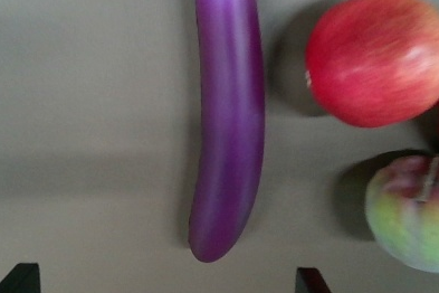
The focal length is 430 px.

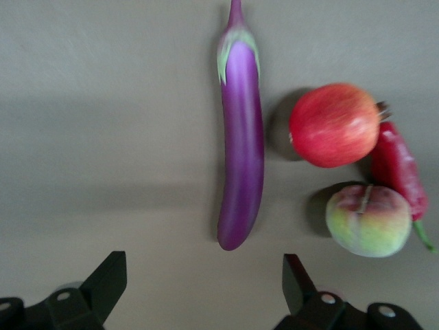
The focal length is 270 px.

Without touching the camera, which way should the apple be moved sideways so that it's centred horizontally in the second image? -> Left.
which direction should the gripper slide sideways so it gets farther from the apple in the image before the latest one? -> Left.
